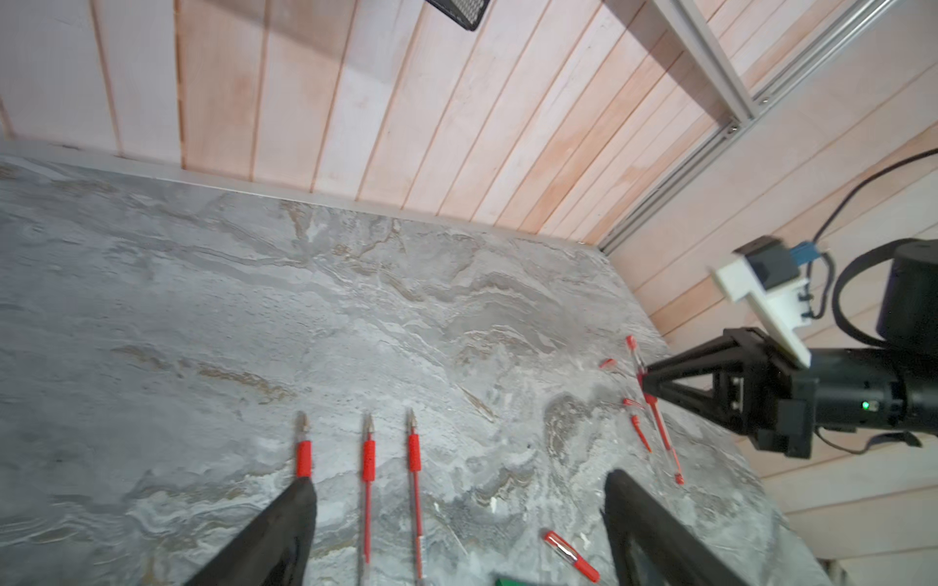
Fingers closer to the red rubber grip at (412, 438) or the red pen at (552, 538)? Pretty sure it's the red rubber grip.
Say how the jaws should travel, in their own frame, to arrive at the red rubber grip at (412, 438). It's 4.5 cm left, 15.6 cm down and 15.5 cm forward in the gripper's frame.
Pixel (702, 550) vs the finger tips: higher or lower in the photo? Pixel (702, 550) is lower in the photo.
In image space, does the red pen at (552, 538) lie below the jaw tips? Yes.
